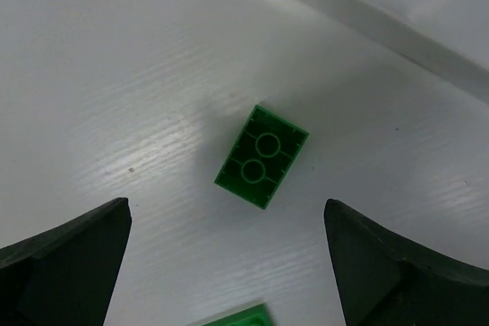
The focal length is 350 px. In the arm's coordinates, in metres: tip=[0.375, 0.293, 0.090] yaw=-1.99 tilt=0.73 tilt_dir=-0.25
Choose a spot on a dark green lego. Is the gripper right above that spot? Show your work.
Dark green lego: pixel (269, 143)
Going straight down, the gripper lands at: (242, 185)
Error right in the picture ~ 0.014 m
Error up in the picture ~ 0.024 m
Picture right, in the arm's axes = (cos(yaw), sin(yaw)) = (cos(-1.99), sin(-1.99)) = (-0.407, -0.913)
Picture up, in the arm's axes = (-sin(yaw), cos(yaw)) = (0.913, -0.407)
Move = error right * picture right + error up * picture up = 0.014 * (-0.407, -0.913) + 0.024 * (0.913, -0.407) = (0.016, -0.023) m
Target = tip + move = (0.375, 0.293) + (0.016, -0.023) = (0.391, 0.270) m
Length of the move = sqrt(0.016**2 + (-0.023)**2) = 0.028 m
Lined up (within 0.02 m)? 0.028 >= 0.02, so no
